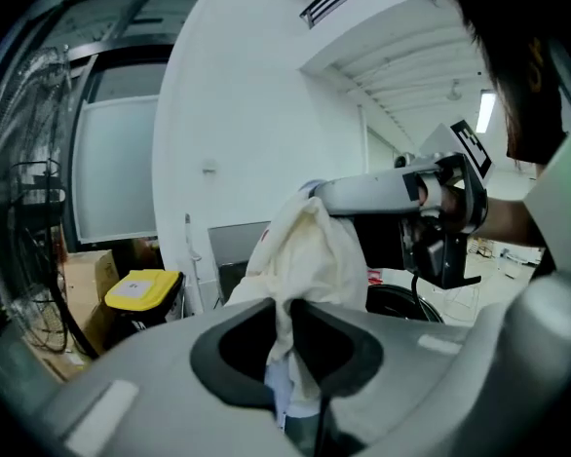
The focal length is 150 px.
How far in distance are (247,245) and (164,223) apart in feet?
2.368

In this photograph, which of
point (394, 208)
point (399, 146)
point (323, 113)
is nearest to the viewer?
point (394, 208)

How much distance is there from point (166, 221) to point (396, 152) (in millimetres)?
4365

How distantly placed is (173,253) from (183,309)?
1.227ft

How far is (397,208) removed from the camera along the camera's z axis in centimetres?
8.3

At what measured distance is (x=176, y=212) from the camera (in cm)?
80.8

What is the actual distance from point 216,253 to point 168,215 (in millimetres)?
690

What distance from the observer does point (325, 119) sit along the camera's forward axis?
1326mm

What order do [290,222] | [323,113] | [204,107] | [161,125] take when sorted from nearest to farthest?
[290,222] < [161,125] < [204,107] < [323,113]

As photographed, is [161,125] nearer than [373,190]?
No

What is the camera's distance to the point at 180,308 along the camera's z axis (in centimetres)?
75.4

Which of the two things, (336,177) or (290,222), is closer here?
(290,222)

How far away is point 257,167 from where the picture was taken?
104.9cm

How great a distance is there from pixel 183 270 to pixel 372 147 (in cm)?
310.1

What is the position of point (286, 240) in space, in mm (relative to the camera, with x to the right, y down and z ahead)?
(1, 9, 114)

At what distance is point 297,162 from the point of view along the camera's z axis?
122.9 centimetres

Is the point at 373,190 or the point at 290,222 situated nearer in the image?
the point at 373,190

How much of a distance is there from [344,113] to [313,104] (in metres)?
0.562

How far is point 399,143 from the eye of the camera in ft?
8.675

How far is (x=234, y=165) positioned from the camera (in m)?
0.956

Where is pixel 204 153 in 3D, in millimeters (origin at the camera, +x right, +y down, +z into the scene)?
(-538, -500, 832)

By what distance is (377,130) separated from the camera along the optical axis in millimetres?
2119

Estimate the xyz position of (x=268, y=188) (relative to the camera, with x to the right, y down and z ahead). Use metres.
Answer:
(-0.134, -0.317, 1.130)
